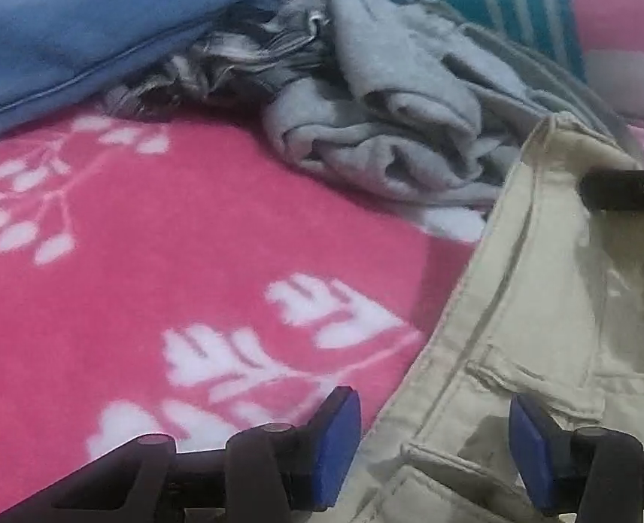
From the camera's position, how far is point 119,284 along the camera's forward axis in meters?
0.169

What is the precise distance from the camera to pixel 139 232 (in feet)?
0.632

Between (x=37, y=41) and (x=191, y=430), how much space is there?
0.182 metres

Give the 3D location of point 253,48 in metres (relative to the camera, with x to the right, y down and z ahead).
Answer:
(-0.039, -0.110, 0.279)

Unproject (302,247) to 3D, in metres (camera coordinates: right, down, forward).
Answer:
(-0.008, -0.006, 0.223)

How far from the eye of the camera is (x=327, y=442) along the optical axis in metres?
0.108

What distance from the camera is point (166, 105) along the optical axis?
0.854 ft

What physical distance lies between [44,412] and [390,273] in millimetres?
151

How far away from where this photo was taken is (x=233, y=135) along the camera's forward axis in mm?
280

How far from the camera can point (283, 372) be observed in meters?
0.164

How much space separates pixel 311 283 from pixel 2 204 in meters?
0.118

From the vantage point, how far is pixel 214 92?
0.906ft

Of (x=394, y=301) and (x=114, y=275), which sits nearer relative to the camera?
(x=114, y=275)

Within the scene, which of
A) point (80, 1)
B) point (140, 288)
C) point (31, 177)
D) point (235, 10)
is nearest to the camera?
point (140, 288)

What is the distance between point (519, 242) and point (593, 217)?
0.039 meters

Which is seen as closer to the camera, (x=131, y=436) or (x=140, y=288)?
(x=131, y=436)

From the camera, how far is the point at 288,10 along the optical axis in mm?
311

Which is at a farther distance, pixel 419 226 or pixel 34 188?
pixel 419 226

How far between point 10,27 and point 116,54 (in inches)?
2.12

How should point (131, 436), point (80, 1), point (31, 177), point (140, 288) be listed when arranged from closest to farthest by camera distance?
point (131, 436)
point (140, 288)
point (31, 177)
point (80, 1)

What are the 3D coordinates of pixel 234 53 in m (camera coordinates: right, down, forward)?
(-0.048, -0.104, 0.272)

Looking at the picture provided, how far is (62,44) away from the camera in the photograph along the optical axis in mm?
217

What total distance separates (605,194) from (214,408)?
152 mm
